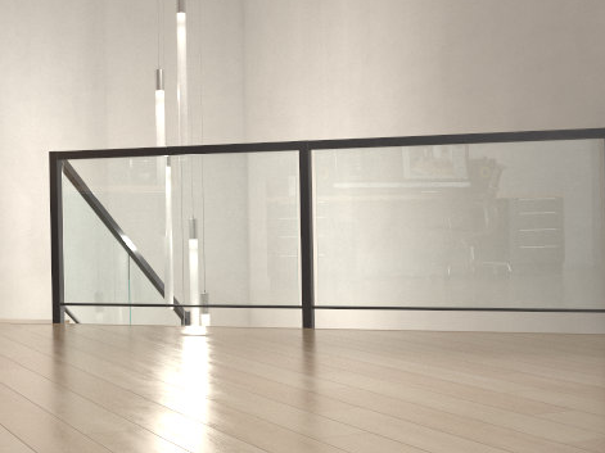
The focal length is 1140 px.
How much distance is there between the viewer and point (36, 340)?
5665 mm

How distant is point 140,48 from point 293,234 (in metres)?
3.75

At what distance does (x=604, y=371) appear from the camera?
4.34 meters

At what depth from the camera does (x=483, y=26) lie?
6.65 m

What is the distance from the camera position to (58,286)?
656cm

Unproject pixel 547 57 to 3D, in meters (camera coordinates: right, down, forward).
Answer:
(1.31, -0.90, 6.14)

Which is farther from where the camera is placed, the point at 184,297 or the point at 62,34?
the point at 62,34

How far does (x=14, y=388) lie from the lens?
410cm

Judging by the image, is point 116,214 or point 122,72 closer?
point 116,214

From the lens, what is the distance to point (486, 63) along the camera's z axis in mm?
6631

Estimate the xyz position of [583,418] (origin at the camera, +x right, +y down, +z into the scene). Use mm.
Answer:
(821, 563, 3380)

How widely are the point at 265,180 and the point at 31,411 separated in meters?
2.78

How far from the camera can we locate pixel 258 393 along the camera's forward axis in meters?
3.92

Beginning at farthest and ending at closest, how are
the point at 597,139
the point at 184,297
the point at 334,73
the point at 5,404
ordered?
the point at 334,73 → the point at 184,297 → the point at 597,139 → the point at 5,404

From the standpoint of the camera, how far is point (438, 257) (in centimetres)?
588

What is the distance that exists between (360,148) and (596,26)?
4.37 feet

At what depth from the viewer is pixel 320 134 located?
334 inches

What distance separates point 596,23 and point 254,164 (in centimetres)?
191

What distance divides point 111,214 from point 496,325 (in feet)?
7.54

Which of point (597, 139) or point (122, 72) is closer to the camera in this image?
point (597, 139)

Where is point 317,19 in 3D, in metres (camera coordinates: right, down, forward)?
(0.11, -1.54, 8.49)

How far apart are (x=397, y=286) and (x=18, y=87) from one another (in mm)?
3437

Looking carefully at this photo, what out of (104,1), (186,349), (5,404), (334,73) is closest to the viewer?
(5,404)
